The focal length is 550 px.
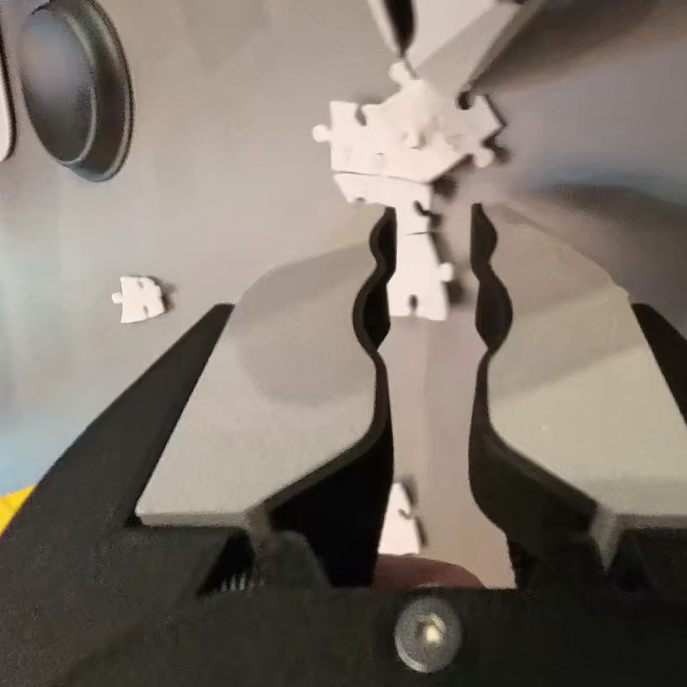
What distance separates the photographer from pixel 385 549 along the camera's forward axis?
0.752 feet

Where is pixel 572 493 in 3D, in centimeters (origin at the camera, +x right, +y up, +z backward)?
(2.8, -1.7, -6.4)

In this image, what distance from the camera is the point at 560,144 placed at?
0.132 meters

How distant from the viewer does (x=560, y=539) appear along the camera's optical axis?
0.068 metres

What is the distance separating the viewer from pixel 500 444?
71mm

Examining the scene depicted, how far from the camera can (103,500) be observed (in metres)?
0.073

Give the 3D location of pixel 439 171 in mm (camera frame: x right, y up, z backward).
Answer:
(30, 52, -155)

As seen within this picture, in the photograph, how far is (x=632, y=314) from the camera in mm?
84

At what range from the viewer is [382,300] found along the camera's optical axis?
0.103m

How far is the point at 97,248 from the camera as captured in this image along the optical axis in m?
0.321

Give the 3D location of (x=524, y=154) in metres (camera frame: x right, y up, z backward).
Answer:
(0.051, 0.053, -0.139)

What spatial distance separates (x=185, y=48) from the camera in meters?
0.221
